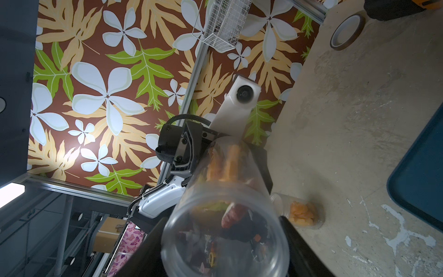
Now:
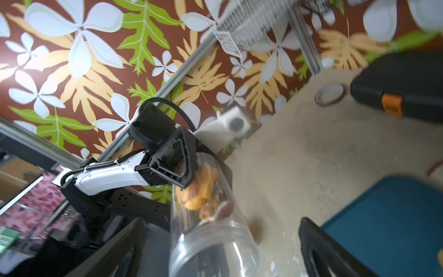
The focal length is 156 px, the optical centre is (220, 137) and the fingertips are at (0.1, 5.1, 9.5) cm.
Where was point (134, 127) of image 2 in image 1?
[159, 152]
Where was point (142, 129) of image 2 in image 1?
[167, 150]
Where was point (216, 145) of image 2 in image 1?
[232, 127]
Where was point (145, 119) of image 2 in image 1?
[165, 140]
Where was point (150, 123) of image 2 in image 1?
[171, 142]
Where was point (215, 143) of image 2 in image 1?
[230, 125]
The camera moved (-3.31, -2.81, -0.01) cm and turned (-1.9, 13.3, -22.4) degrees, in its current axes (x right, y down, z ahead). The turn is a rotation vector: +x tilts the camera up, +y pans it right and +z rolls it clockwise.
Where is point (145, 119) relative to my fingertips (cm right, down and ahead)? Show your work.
Match in image 1: (165, 140)
Lens distortion: small
Without the rotation = (165, 140) rotated by (1.9, -13.3, 22.4) degrees = (125, 104)
Parallax in x = 125 − 145 = -20 px
Pixels from centre = 125 − 220 = -95 px
Depth = (focal length × move right − pixels from centre × move ahead) ÷ parallax = (156 × (-3.31) − (-95) × (-0.01)) ÷ (-20) = (-516.36 − 0.95) ÷ (-20) = -517.31 ÷ (-20) = 25.9 cm
Right of the camera = (x − centre x) × depth ÷ focal length = (145 − 220) × 25.9 ÷ 156 = -12.5 cm
Down from the camera = (y − centre y) × depth ÷ focal length = (119 − 137) × 25.9 ÷ 156 = -3.0 cm
Offset = (right, down, depth) − fingertips = (-12.5, -3.0, 25.9) − (0.1, 5.1, 9.5) = (-12.6, -8.1, 16.4) cm
Between the fingers? no
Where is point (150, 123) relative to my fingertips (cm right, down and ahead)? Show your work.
Match in image 1: (171, 142)
Lens distortion: small
Without the rotation = (171, 142) rotated by (1.9, -13.3, 22.4) degrees = (131, 109)
Parallax in x = 131 − 150 = -19 px
Pixels from centre = 131 − 220 = -89 px
Depth = (focal length × move right − pixels from centre × move ahead) ÷ parallax = (156 × (-3.31) − (-89) × (-0.01)) ÷ (-19) = (-516.36 − 0.89) ÷ (-19) = -517.25 ÷ (-19) = 27.2 cm
Right of the camera = (x − centre x) × depth ÷ focal length = (150 − 220) × 27.2 ÷ 156 = -12.2 cm
Down from the camera = (y − centre y) × depth ÷ focal length = (123 − 137) × 27.2 ÷ 156 = -2.4 cm
Offset = (right, down, depth) − fingertips = (-12.2, -2.4, 27.2) − (0.1, 5.1, 9.5) = (-12.3, -7.5, 17.7) cm
Between the fingers? no
